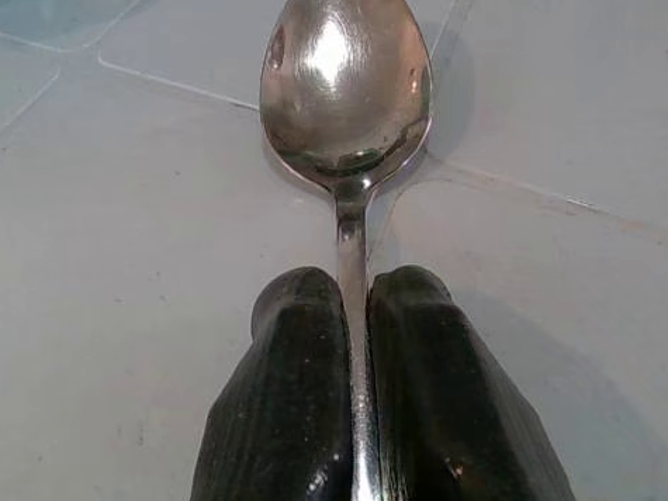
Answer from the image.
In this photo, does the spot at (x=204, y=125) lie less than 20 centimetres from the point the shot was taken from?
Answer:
yes
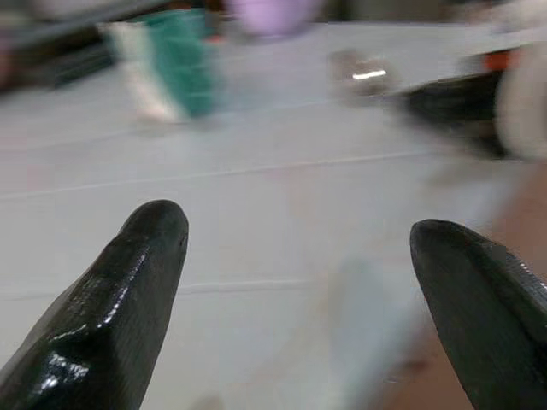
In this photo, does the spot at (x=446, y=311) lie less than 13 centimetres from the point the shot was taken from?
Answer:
yes
